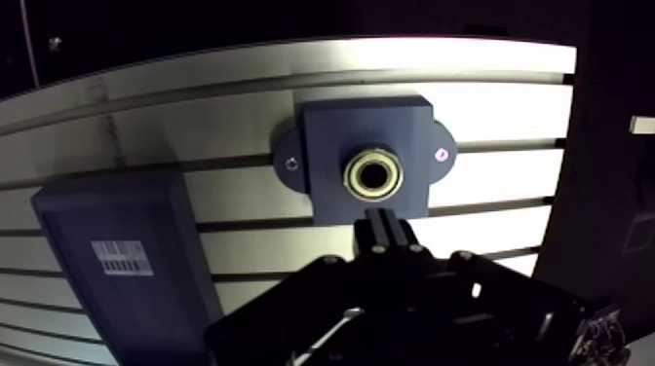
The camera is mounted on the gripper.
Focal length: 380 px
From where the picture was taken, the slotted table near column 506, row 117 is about 23 cm away.
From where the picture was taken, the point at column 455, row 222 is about 27 cm away.
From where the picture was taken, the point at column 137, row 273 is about 28 cm away.
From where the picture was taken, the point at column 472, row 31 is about 21 cm away.
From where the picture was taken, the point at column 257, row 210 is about 26 cm away.
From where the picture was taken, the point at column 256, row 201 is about 26 cm away.
